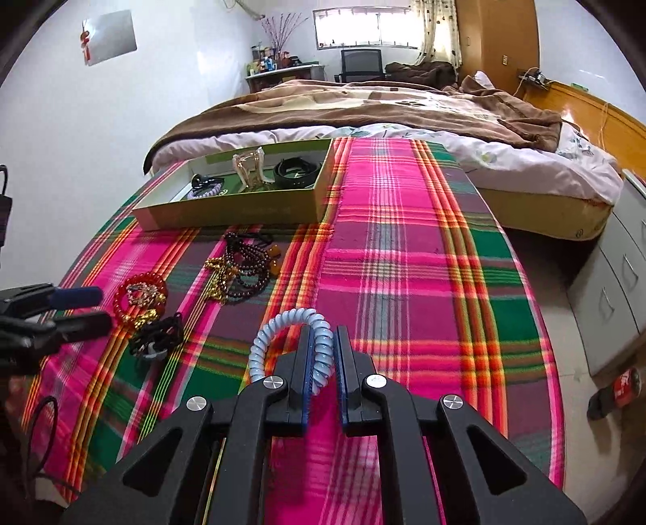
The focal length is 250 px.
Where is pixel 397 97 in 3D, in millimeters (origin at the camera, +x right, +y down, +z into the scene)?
(395, -902, 1020)

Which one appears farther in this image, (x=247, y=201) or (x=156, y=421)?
(x=247, y=201)

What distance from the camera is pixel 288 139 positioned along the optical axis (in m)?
0.623

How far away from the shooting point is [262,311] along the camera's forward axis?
0.166 meters

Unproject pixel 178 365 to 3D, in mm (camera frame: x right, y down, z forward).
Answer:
(-97, 64, 140)

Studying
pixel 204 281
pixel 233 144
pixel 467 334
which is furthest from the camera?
pixel 233 144

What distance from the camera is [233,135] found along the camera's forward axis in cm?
67.2

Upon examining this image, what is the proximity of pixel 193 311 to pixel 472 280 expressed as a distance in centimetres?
21.3

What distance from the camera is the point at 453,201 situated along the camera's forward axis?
0.761 ft

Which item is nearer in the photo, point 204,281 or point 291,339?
point 291,339

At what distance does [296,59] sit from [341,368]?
2995 millimetres

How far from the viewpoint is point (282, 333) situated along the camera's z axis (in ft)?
0.496

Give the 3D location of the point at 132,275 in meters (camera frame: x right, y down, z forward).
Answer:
(-0.204, 0.004, 0.212)

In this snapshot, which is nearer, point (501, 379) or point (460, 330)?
point (501, 379)

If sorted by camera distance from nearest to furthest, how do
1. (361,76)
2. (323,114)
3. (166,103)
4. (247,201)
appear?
(247,201) → (323,114) → (166,103) → (361,76)

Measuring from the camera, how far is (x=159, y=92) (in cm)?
109.6

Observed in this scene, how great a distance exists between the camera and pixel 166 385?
12.9cm

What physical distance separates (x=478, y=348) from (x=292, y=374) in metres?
0.117

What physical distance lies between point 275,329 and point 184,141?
85.7 centimetres

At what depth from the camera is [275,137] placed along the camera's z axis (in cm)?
64.4

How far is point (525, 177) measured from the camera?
0.478 meters

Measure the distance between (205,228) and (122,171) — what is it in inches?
57.22

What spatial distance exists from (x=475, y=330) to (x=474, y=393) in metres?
0.043
